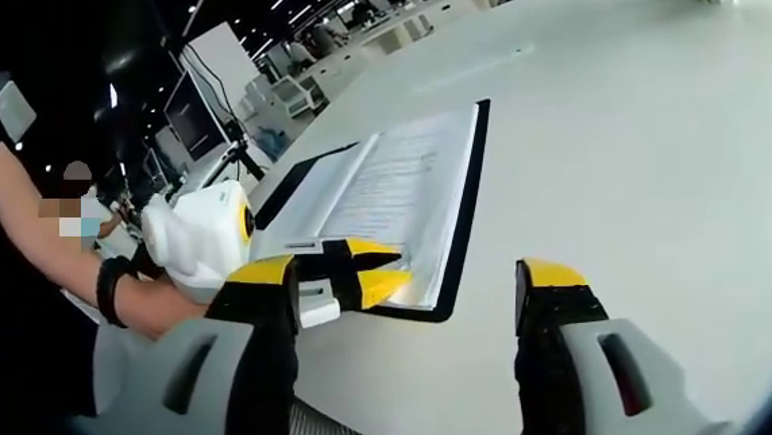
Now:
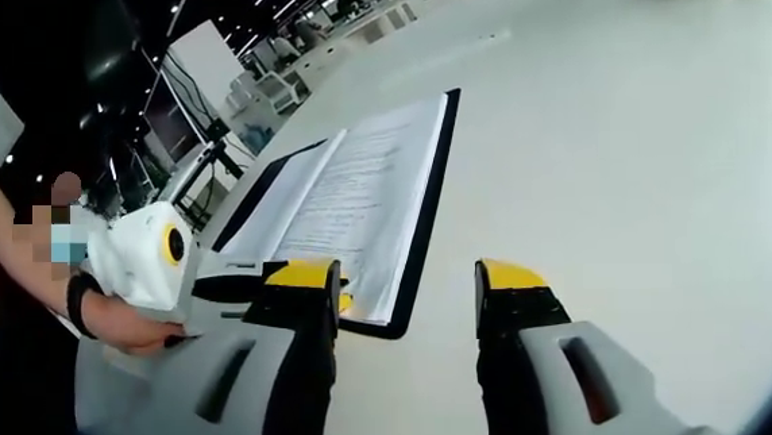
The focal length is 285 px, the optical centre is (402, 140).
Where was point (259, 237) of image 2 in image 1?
[294, 231]
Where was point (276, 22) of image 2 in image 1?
[291, 27]
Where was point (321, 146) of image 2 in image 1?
[353, 149]
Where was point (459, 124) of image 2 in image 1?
[491, 132]
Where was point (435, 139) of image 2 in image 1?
[469, 145]
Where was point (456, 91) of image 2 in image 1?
[486, 101]
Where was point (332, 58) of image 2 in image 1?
[349, 65]
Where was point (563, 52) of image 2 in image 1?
[584, 68]
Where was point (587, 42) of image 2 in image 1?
[606, 59]
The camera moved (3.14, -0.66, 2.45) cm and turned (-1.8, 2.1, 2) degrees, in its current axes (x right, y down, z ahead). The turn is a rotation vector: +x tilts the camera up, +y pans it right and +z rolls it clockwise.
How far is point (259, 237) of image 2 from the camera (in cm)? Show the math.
In image 1: (294, 231)
Lens distortion: too large to triangulate
Estimated depth ≈ 35.8 cm
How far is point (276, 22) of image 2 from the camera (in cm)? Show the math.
In image 1: (291, 27)
Lens distortion: too large to triangulate
Estimated depth ≈ 502.5 cm
